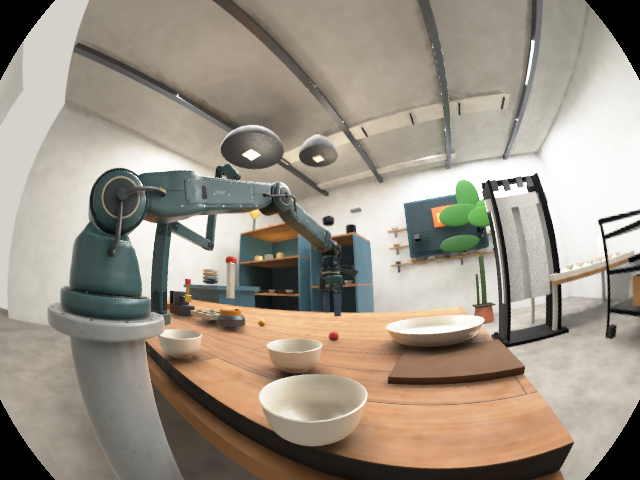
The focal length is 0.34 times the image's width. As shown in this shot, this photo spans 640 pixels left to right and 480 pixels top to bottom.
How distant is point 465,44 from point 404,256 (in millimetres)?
4814

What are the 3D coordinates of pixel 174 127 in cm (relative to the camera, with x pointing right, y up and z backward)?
(-294.4, 227.6, -324.5)

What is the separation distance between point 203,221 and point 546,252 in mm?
6498

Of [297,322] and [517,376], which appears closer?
[517,376]

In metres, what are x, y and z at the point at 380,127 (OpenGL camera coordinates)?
(1.178, 2.190, -3.692)

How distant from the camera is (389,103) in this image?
315.4 cm

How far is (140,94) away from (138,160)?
58.04 inches

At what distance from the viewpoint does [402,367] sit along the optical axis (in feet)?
1.13

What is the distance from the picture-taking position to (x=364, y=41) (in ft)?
6.51

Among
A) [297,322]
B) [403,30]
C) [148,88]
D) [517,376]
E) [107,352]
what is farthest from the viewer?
[148,88]

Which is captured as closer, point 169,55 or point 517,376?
point 517,376

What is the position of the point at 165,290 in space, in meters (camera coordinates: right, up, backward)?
(-0.350, -0.115, -0.392)

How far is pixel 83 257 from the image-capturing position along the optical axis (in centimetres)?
13.3

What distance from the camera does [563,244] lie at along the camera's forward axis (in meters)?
2.88

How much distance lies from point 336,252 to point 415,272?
4909 mm

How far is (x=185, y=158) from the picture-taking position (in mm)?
4230

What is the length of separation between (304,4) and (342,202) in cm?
535.0

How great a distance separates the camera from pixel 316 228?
2.144 ft

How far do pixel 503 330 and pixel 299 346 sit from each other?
3.02 metres

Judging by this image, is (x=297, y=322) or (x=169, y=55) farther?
(x=169, y=55)

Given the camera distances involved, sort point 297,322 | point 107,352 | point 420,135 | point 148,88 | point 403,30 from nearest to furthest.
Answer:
point 107,352 < point 297,322 < point 403,30 < point 148,88 < point 420,135

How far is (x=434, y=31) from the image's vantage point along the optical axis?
1.53 m

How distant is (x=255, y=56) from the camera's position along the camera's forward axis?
7.104 ft
